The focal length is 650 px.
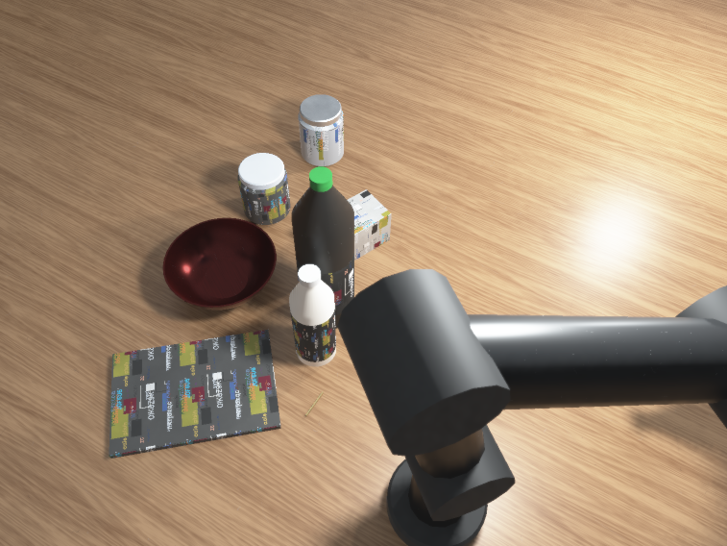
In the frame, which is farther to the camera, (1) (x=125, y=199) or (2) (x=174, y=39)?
(2) (x=174, y=39)

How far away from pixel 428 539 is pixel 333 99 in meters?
0.789

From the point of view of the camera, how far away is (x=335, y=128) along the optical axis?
48.01 inches

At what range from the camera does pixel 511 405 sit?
527 millimetres

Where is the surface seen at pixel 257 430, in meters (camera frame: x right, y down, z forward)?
(-0.155, 0.230, 0.955)

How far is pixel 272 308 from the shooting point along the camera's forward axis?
42.99 inches

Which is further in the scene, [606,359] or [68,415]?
[68,415]

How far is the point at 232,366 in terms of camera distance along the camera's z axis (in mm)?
1014

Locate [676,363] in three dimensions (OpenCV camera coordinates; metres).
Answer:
(0.265, 0.077, 0.553)

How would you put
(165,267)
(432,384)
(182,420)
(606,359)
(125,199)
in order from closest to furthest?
(432,384), (606,359), (182,420), (165,267), (125,199)

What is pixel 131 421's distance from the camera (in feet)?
3.146

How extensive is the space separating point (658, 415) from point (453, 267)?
0.397 metres

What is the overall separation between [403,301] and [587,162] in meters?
0.937

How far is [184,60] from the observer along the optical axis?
1.488m

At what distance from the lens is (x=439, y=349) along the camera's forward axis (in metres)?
0.477

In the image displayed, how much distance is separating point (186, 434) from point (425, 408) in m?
0.594

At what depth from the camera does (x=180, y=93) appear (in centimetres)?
141.8
